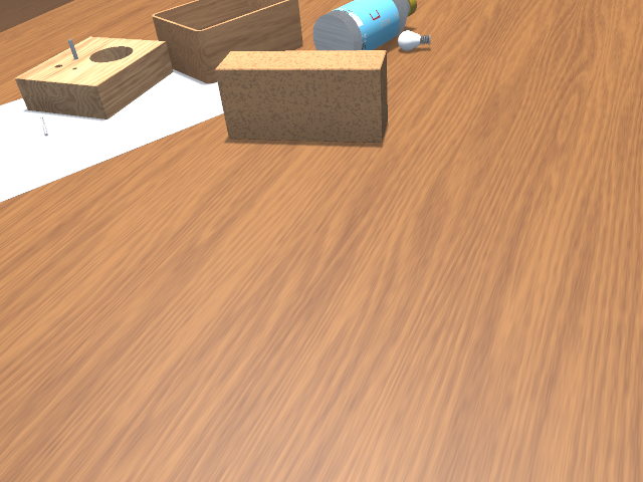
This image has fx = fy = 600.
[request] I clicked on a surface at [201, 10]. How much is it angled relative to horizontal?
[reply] 90°.
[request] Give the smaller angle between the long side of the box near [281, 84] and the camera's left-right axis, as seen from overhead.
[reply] 12°.
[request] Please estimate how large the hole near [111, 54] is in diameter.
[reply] 48 mm.
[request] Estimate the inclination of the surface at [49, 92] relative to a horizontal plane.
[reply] 90°.
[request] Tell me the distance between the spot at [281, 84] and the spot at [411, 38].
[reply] 234 mm.
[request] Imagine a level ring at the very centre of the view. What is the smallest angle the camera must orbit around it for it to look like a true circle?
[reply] 52°.
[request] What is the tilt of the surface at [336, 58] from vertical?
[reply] 90°.
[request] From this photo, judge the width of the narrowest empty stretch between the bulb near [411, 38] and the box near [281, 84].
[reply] 168 mm.
